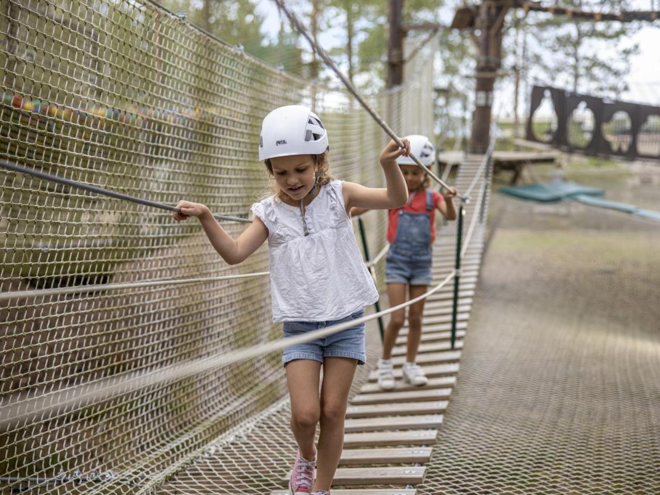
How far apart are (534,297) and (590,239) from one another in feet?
10.7

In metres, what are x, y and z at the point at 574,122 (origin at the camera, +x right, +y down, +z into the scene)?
(3.04, -1.55, 8.75)

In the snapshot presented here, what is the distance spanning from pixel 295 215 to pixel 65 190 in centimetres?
142

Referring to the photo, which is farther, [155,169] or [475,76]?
[475,76]

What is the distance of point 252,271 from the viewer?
408 cm

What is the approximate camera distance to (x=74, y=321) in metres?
3.87

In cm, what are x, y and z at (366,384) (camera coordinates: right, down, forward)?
(18, 69, 355)

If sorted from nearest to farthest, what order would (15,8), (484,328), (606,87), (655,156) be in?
(15,8)
(484,328)
(655,156)
(606,87)

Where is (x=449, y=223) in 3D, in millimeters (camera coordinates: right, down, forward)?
(1227, -250, 7255)

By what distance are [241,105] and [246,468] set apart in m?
1.74

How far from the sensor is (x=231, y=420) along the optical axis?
3.49 meters

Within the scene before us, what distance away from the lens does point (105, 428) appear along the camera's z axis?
2670 mm

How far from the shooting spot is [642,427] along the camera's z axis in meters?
2.96

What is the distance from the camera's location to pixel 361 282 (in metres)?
1.97

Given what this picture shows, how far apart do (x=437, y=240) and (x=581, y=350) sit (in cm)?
214

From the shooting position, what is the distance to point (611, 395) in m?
3.40

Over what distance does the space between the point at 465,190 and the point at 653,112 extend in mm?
2664

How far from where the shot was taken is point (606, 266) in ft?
24.2

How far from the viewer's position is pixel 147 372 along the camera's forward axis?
9.44 ft

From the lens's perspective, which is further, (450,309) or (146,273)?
(450,309)

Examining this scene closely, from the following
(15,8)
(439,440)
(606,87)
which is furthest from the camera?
(606,87)

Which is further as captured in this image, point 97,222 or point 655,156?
point 655,156

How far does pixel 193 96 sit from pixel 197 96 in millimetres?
18
